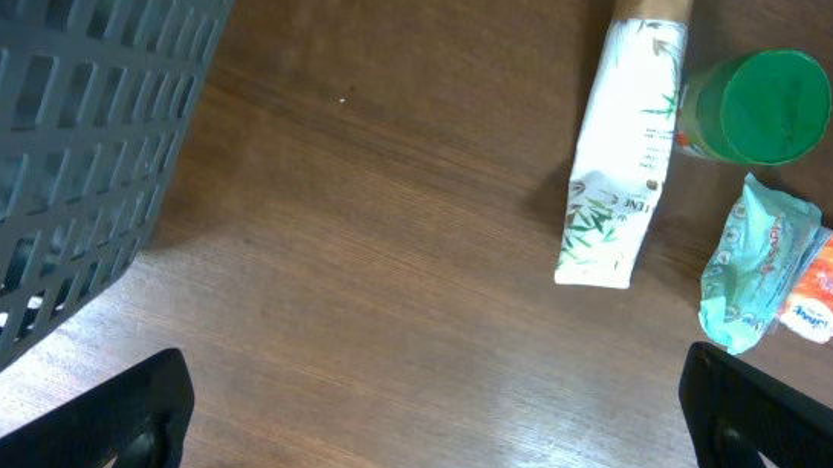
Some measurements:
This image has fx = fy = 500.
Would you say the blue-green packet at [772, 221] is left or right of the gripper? right
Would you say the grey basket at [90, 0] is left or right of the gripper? left
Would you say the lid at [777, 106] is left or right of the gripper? right
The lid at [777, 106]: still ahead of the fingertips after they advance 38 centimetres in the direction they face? Nope
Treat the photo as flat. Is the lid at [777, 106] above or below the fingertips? Above
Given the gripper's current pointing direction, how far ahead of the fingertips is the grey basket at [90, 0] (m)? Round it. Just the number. 0.11
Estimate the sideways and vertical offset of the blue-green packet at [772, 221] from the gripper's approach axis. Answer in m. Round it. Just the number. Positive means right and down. [0.23, 0.09]
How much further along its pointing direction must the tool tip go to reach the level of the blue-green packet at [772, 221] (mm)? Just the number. 225
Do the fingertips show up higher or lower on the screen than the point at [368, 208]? Lower
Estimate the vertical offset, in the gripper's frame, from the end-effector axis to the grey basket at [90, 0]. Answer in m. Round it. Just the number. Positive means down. -0.06
